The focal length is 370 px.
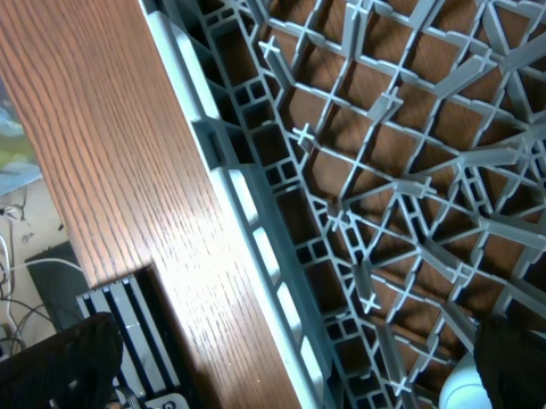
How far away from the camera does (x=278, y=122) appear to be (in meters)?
0.291

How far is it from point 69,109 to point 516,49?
0.369m

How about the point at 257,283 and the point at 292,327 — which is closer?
the point at 257,283

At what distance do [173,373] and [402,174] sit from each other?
25.8cm

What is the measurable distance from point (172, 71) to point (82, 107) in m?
0.164

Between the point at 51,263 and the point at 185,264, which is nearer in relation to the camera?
the point at 185,264

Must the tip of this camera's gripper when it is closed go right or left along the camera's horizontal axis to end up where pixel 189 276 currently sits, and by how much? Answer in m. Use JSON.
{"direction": "left", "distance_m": 0.079}

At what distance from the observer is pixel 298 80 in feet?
0.973

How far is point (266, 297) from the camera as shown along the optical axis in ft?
0.718

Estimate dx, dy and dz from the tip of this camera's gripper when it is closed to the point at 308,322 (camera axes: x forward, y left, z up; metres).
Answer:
(0.180, -0.023, -0.054)

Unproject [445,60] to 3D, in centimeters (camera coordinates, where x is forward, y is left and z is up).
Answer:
(27.4, -13.2, 11.0)

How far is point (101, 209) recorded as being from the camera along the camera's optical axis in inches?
13.51

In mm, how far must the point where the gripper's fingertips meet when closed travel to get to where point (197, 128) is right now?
150

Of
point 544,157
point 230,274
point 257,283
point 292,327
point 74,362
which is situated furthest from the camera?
point 230,274

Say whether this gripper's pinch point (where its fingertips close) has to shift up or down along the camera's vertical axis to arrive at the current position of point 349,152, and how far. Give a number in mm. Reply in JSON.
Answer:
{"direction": "up", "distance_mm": 76}

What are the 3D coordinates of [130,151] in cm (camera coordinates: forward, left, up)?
(33.4, 12.6, 4.7)

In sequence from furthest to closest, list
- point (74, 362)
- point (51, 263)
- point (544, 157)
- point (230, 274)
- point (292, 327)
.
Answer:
1. point (51, 263)
2. point (230, 274)
3. point (544, 157)
4. point (292, 327)
5. point (74, 362)

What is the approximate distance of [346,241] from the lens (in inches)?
11.51

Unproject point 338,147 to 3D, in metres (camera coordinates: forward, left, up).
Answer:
(0.296, -0.053, 0.046)

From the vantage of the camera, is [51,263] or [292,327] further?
[51,263]

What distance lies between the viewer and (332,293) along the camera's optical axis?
0.305m

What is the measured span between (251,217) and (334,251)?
88mm

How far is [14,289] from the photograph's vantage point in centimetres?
137.8

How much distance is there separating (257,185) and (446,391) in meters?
0.193

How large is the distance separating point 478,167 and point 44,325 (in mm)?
1545

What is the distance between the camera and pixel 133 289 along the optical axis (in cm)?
32.9

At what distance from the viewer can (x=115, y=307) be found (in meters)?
0.334
